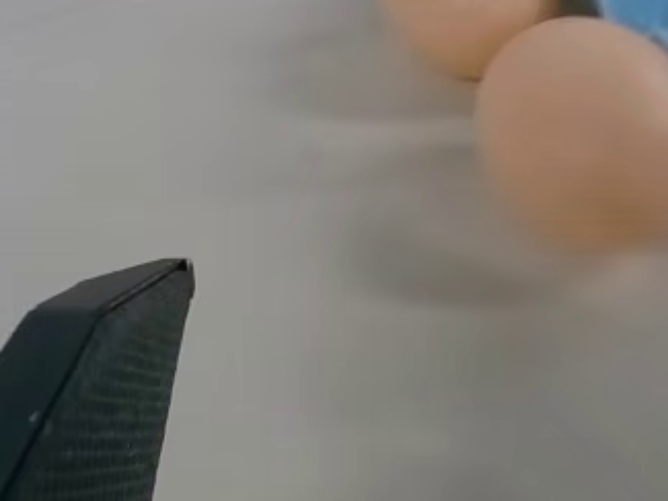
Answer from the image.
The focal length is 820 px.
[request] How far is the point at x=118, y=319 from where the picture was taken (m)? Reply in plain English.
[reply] Estimated at 0.080 m.
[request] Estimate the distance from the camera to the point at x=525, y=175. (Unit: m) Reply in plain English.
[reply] The depth is 0.133 m.
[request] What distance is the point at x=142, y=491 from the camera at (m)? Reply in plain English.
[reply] Maybe 0.086 m.
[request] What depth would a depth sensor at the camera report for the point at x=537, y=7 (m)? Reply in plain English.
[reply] Close to 0.170 m.
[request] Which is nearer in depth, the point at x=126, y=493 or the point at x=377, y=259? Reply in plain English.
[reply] It's the point at x=126, y=493.
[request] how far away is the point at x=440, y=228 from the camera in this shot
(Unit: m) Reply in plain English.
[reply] The camera is 0.159 m from the point at x=440, y=228.
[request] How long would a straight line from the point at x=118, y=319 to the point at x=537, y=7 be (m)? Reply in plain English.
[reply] Around 0.125 m.
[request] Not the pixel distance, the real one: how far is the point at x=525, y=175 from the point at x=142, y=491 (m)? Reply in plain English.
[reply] Best guess: 0.079 m.
